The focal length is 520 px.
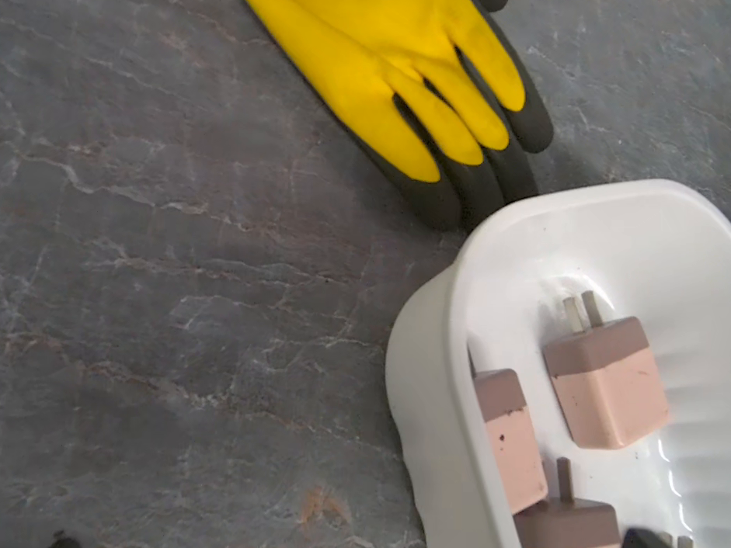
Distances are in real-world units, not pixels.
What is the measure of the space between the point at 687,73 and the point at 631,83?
0.228 feet

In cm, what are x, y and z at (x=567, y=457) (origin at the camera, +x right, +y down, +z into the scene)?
(9.0, 7.8, 23.7)

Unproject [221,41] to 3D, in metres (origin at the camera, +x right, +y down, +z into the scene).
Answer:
(-0.059, -0.088, 0.212)

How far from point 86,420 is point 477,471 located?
117mm

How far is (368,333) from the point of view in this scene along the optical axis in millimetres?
205

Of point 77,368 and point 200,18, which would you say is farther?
point 200,18

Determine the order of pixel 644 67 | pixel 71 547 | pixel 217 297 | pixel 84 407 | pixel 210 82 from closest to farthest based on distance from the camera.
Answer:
pixel 71 547 < pixel 84 407 < pixel 217 297 < pixel 210 82 < pixel 644 67

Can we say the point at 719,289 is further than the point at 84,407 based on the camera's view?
Yes

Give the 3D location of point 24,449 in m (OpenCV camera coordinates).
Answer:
(-0.100, 0.048, 0.146)

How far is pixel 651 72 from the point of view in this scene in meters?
0.35

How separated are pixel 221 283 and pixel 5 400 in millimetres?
73

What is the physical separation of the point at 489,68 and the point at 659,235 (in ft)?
0.33

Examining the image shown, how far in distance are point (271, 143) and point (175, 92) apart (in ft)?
0.13

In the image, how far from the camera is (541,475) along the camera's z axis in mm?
193

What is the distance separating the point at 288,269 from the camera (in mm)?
198

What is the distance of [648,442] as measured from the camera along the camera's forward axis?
0.858 feet

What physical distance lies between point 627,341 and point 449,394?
12.6 centimetres

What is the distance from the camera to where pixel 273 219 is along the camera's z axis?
7.92 inches

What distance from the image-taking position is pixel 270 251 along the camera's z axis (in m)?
0.20

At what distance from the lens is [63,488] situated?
0.484 ft

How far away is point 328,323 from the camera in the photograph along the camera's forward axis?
0.653 ft

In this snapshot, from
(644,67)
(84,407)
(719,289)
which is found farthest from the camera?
(644,67)
